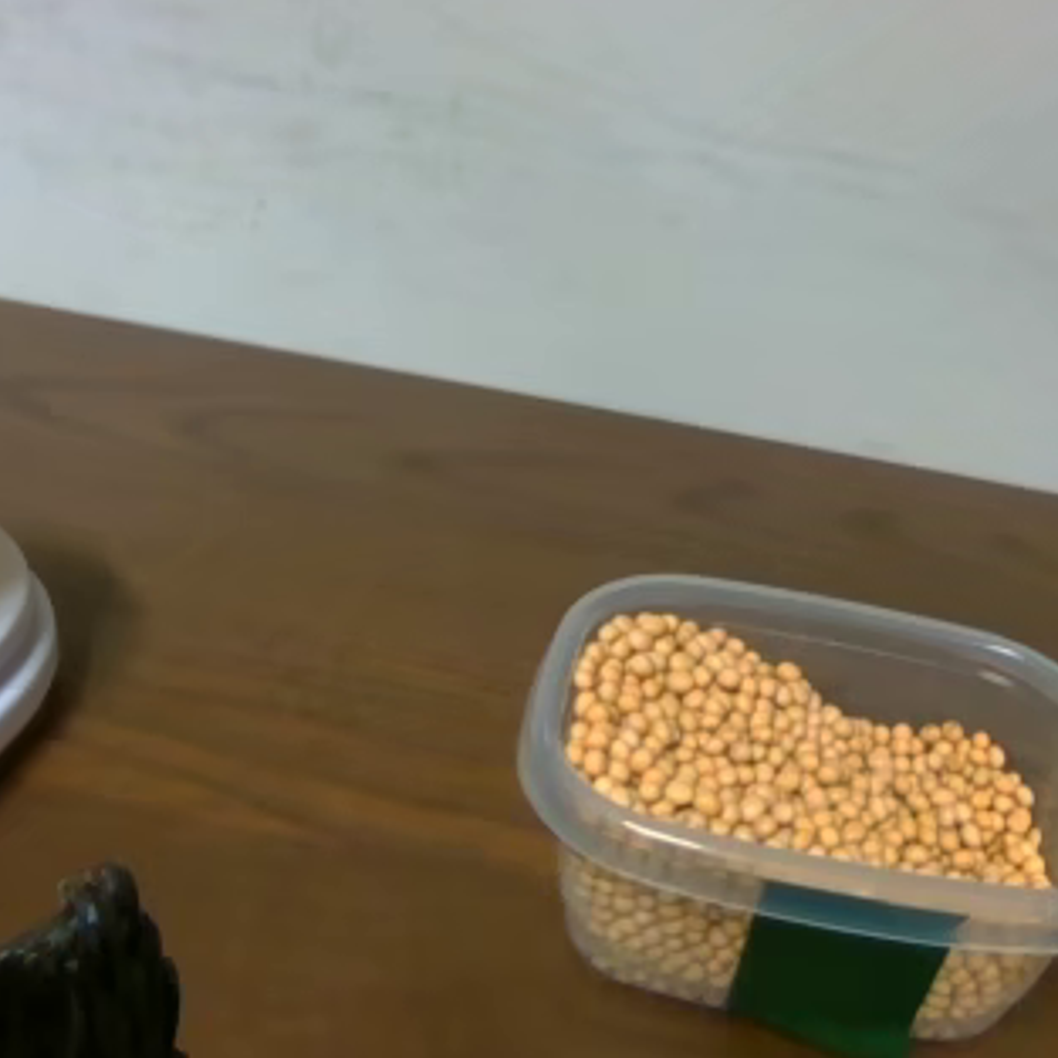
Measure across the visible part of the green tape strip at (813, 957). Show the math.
True span ≈ 4.5 cm
Opposite edges: (751, 937), (924, 994)
Apparent span = sqrt((924 - 751)^2 + (994 - 937)^2) = 182 px
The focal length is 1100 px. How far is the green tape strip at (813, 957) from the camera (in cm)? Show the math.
Depth = focal length * true span / apparent span = 1100 * 4.5 / 182 = 27.2 cm
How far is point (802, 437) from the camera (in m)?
0.623
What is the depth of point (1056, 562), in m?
0.544
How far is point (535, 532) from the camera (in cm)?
48.7
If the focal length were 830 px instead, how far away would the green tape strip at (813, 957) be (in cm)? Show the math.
Depth = focal length * true span / apparent span = 830 * 4.5 / 182 = 20.5 cm
